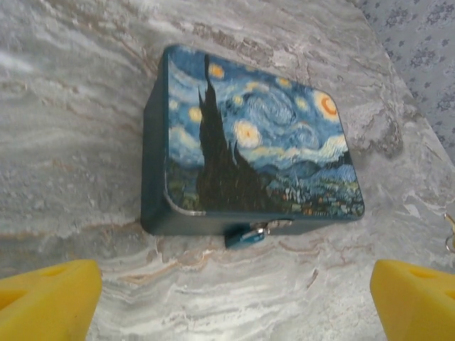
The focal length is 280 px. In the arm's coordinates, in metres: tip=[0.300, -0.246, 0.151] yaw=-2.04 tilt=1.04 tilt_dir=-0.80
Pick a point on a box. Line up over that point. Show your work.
Box: at (249, 136)
Going straight down, the gripper lands at: (143, 300)
Gap right in the image: about 0.041 m
Gap up in the image: about 0.105 m
Image right, in the arm's axes = (cos(yaw), sin(yaw)) = (cos(-2.04), sin(-2.04)) = (-0.452, -0.892)
Image up, in the arm's axes = (-sin(yaw), cos(yaw)) = (0.892, -0.452)
Move = gap right * image right + gap up * image up = 0.041 * (-0.452, -0.892) + 0.105 * (0.892, -0.452) = (0.075, -0.084) m
Goal = tip + move = (0.300, -0.246) + (0.075, -0.084) = (0.375, -0.330) m
Length of the move = sqrt(0.075^2 + (-0.084)^2) = 0.113 m
Lined up before the move (within 0.02 m)? 0.113 >= 0.02, so no
